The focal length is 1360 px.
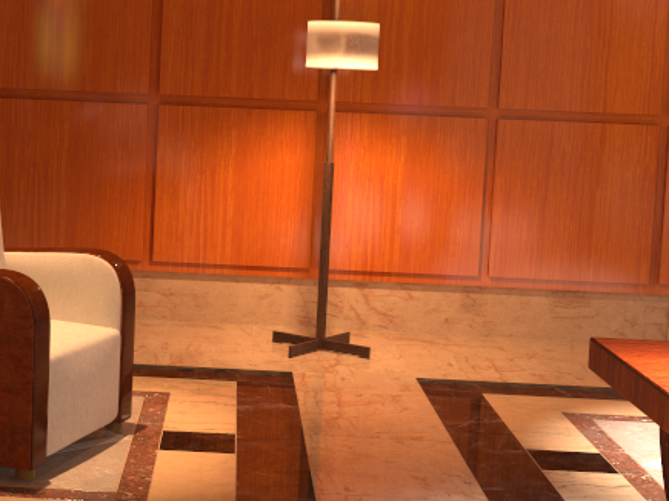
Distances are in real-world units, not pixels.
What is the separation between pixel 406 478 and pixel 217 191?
2.59m

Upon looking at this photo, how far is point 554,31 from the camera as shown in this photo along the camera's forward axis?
6489 mm

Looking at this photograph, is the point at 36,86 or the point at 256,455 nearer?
the point at 256,455

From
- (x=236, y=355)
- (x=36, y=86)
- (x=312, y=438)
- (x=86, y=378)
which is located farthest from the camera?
(x=36, y=86)

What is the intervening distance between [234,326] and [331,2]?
1607 mm

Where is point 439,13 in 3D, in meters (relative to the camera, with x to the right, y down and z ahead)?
(0.49, -1.11, 6.44)

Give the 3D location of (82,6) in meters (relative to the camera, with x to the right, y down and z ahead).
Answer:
(-1.19, -1.15, 6.32)

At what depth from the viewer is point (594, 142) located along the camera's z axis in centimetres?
657

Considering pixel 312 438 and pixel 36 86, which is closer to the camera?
pixel 312 438

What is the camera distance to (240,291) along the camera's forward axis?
21.6ft

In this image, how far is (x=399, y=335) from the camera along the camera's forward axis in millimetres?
6555

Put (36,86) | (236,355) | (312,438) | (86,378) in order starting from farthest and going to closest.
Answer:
(36,86), (236,355), (312,438), (86,378)

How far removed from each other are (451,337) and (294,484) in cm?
266

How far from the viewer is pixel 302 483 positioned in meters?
4.06

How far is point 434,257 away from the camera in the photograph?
659 cm

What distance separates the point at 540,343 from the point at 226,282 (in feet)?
4.94

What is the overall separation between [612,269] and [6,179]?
291 cm

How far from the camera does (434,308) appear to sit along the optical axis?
6669mm

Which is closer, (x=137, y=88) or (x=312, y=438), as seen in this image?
(x=312, y=438)

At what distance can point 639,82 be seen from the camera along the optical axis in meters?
6.55

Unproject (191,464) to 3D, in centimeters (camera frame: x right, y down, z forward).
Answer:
(-44, 65, 417)

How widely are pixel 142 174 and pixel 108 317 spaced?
2.13m

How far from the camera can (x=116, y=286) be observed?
438cm
